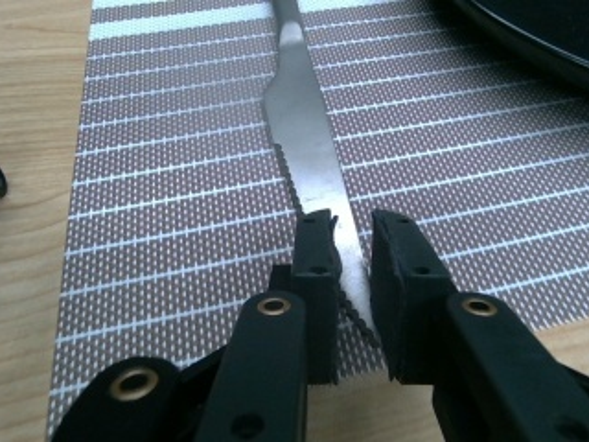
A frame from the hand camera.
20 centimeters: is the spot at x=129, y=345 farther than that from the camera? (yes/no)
no

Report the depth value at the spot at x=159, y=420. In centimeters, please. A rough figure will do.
5 centimeters from the camera.

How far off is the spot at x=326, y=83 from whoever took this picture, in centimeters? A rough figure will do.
That's 15 centimeters.

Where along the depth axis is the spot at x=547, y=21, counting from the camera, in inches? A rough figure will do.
I'd say 6 inches.

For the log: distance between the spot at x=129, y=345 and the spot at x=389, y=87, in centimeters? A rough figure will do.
My estimate is 12 centimeters.

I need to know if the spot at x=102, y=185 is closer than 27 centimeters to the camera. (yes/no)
yes

